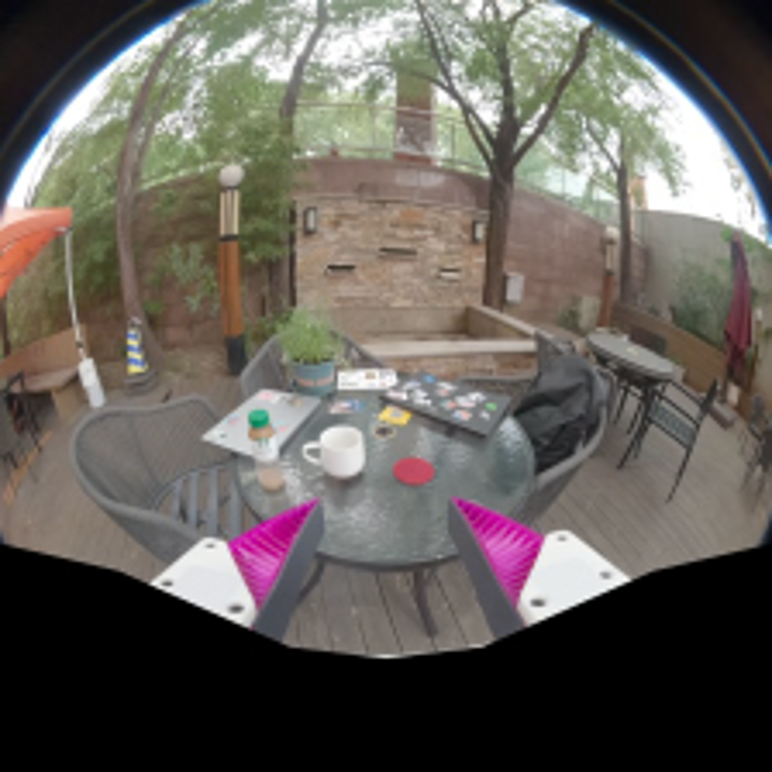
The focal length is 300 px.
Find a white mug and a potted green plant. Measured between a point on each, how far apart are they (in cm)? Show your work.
White mug: pixel (342, 449), depth ≈ 56.5 cm
Potted green plant: pixel (308, 342), depth ≈ 88.1 cm
Gap in the image plane ≈ 29.1 cm
Depth gap = 88.1 − 56.5 = 31.6 cm
Total distance = √(gap in the image plane² + depth gap²) = √(29.1² + 31.6²) = 43.0 cm
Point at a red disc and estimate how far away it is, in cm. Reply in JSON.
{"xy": [408, 470], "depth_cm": 63.0}
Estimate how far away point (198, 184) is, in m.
2.13
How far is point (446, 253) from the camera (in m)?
3.71
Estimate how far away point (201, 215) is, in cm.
236.0
